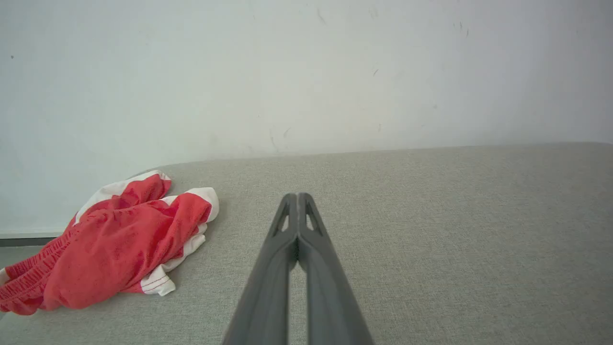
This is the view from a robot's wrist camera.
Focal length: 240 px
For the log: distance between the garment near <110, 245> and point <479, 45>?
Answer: 67.9 centimetres.
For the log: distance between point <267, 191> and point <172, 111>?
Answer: 31.6 centimetres.
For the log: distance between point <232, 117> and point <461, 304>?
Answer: 49.5 centimetres.
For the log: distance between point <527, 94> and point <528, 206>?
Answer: 44.0 centimetres.
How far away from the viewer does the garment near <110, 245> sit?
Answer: 21.3 centimetres.
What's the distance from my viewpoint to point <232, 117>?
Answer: 52.3 centimetres.
